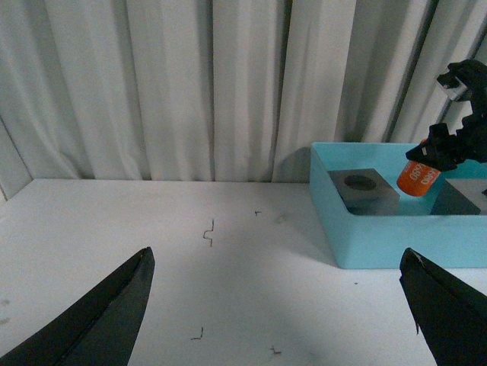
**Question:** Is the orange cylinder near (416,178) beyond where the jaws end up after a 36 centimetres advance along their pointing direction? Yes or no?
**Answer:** No.

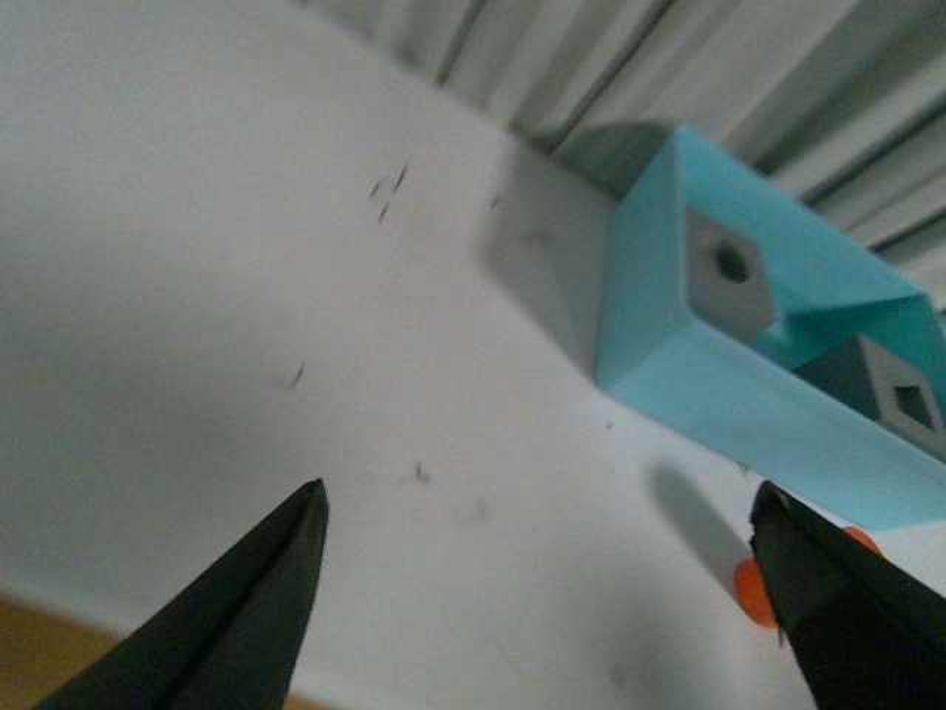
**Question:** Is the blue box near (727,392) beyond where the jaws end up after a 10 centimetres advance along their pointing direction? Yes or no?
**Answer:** Yes.

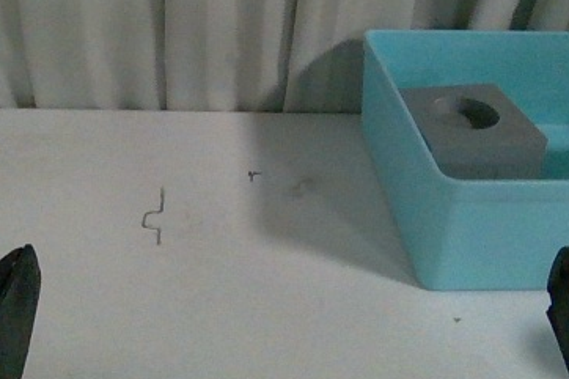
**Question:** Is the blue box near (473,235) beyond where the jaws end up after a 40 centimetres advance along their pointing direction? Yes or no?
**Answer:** No.

